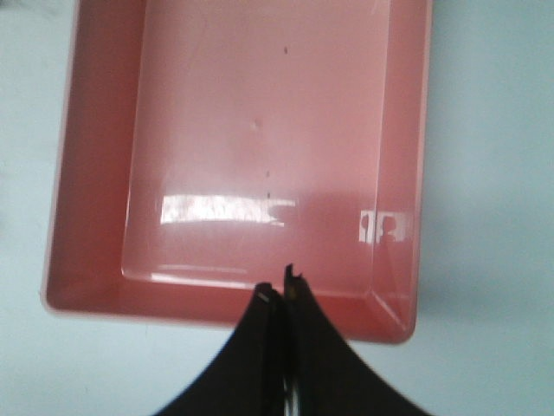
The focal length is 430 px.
Is the spot at pixel x=36, y=391 less than 0.2 metres out from the lens? (Y/N)
Answer:
N
depth from camera for the spot at pixel x=286, y=350
(in m) Number only.
Answer:
0.102
the depth at the spot at pixel x=312, y=234 (m)? Number only.
Answer:
0.369
camera to the spot at pixel x=267, y=124 distance pls
(in m) Number only.
Answer:
0.377
Compute the depth of the spot at pixel x=505, y=64 in camera coordinates. (in m) Number only.
Answer:
0.376
How far apart, point to point, are the spot at pixel x=267, y=124 and the spot at pixel x=36, y=391 (m)? Number only.
Answer:
0.310
Say the depth of the spot at pixel x=177, y=336. (in m) Number only.
Answer:
0.374
